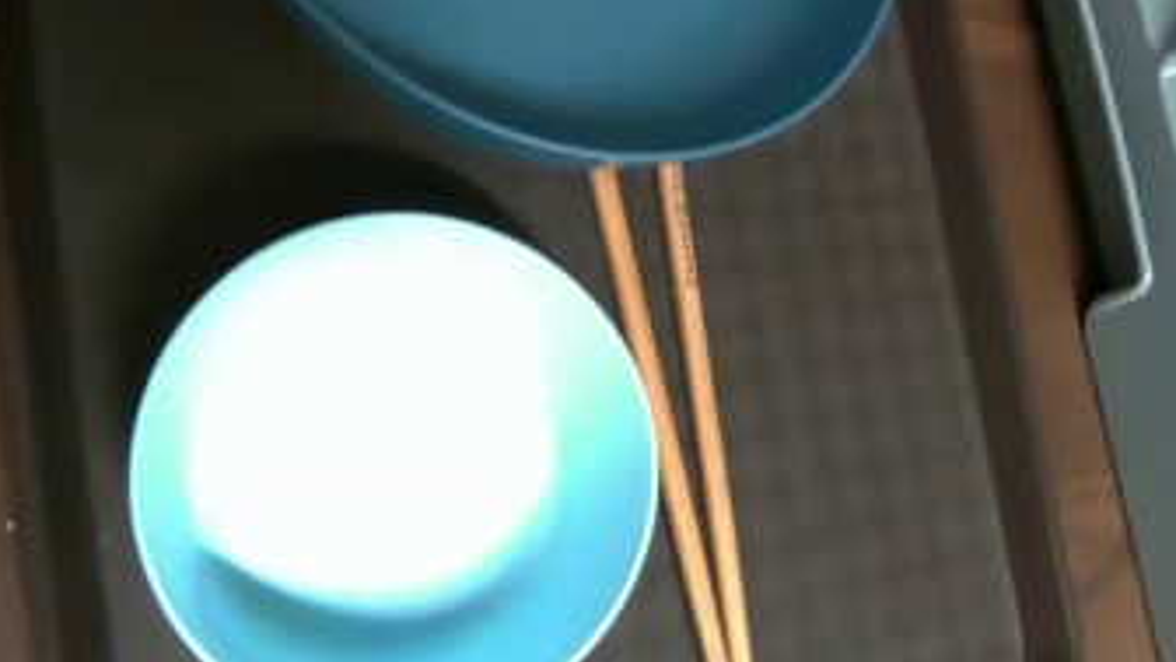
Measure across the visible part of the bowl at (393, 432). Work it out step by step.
Real size ~ 11.9 cm
Opposite edges: (131, 476), (656, 476)
Size in pixels = 656 - 131 = 525 px
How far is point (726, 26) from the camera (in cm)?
35.0
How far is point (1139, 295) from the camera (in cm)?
40.2
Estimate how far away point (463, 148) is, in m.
0.327
